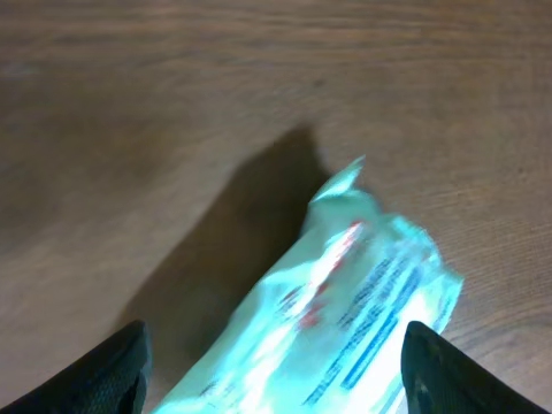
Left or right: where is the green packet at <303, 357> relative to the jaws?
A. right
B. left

A

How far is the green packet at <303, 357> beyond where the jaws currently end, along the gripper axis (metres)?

0.018 m

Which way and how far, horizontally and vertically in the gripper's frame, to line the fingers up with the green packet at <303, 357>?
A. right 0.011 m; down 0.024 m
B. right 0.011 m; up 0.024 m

A

